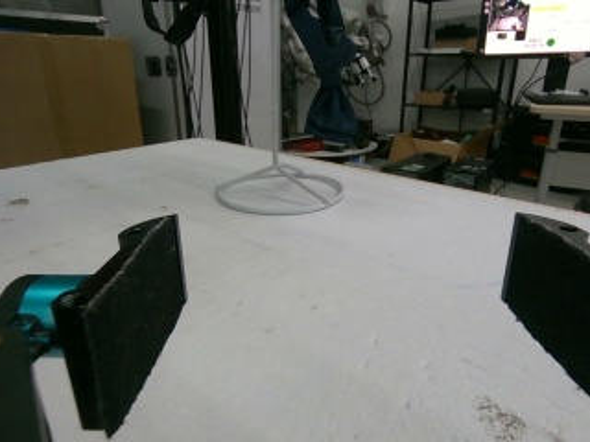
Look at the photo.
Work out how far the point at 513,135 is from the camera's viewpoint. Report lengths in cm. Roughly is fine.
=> 257 cm or so.
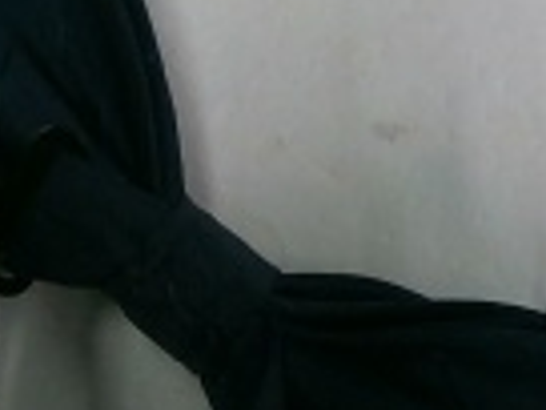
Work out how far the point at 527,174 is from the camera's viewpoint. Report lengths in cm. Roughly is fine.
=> 13 cm or so.
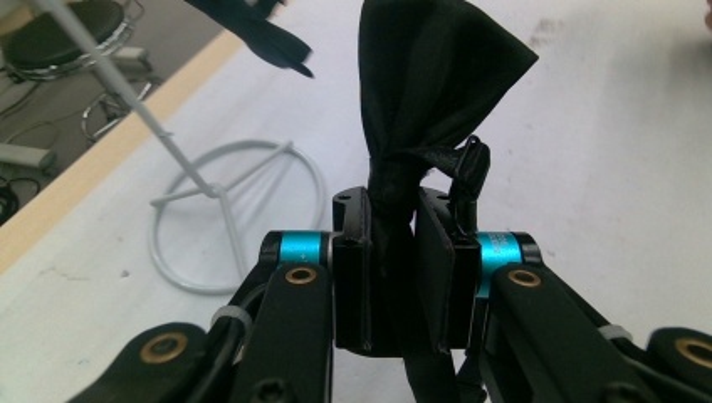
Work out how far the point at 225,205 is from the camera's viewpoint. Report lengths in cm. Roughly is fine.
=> 27 cm or so.
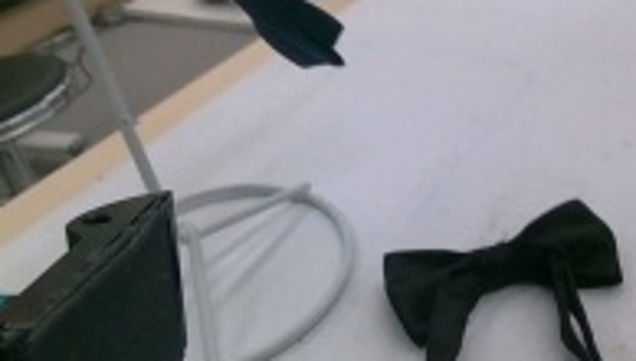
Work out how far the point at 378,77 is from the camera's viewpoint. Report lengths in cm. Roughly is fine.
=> 49 cm or so.
